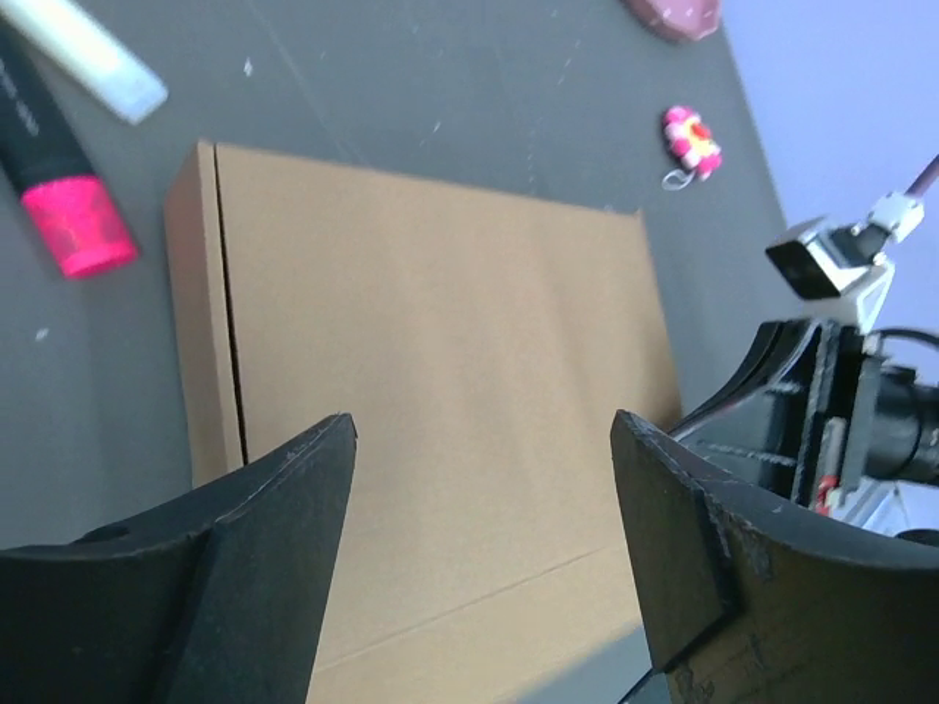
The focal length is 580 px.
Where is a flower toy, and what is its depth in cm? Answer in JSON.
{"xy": [693, 145], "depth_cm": 51.1}
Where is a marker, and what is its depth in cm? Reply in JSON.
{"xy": [69, 206], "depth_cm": 21.0}
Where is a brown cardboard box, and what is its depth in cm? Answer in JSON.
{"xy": [484, 326], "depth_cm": 26.0}
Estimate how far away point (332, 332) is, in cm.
21.5
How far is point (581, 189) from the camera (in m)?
0.428
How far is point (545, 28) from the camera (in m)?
0.440
